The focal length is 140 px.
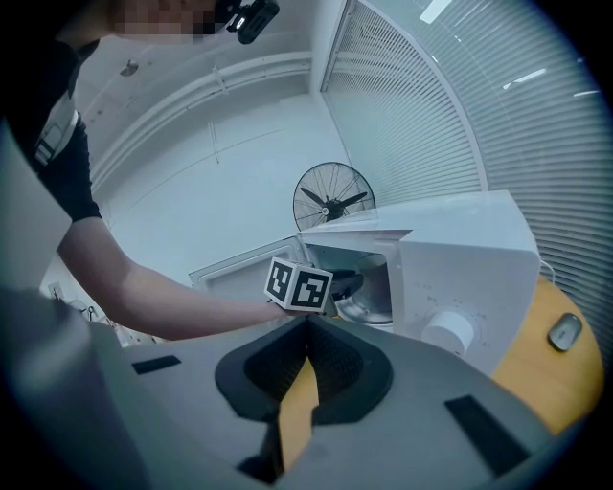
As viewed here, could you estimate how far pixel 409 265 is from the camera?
0.335 feet

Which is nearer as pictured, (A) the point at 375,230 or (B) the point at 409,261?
(B) the point at 409,261

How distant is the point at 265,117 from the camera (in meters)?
1.369

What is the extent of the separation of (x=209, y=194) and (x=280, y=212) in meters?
0.878

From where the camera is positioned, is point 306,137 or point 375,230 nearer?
point 375,230

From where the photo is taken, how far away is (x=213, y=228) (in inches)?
59.00

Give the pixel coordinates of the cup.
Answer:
[369, 296]

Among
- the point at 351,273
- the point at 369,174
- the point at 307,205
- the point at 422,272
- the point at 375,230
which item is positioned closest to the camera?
the point at 422,272

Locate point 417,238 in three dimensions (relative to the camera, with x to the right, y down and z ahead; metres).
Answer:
(0.084, -0.004, 0.095)

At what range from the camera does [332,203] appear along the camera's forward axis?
117.4 centimetres

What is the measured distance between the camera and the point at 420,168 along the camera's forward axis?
603 mm

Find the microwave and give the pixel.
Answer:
(460, 259)

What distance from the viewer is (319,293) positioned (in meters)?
0.214

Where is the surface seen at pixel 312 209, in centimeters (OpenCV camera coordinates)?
(5.0, -32.0, 129.8)

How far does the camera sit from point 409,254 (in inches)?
3.92

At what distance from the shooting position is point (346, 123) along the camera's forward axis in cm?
106.7

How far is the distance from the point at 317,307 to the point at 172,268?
2.215 m

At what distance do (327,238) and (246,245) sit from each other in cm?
145.9

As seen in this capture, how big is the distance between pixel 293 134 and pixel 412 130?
1305mm
